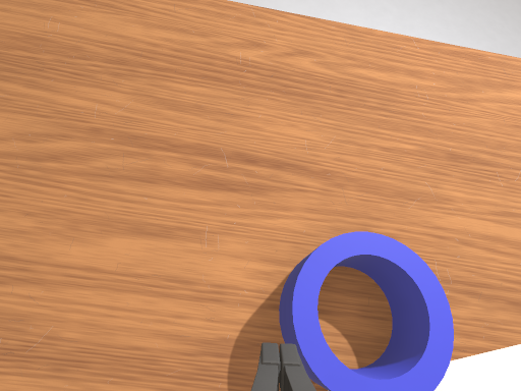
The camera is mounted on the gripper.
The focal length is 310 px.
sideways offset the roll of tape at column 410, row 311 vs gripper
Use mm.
Looks like 101 mm right.
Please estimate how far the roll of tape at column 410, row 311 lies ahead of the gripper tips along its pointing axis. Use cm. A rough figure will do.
Approximately 7 cm.
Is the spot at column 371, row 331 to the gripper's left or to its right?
Right, as far as I can tell.
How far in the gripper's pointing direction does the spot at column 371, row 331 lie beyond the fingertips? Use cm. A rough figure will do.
It's 9 cm.
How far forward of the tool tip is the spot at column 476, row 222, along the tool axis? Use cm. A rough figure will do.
14 cm.
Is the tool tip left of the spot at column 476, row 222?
yes
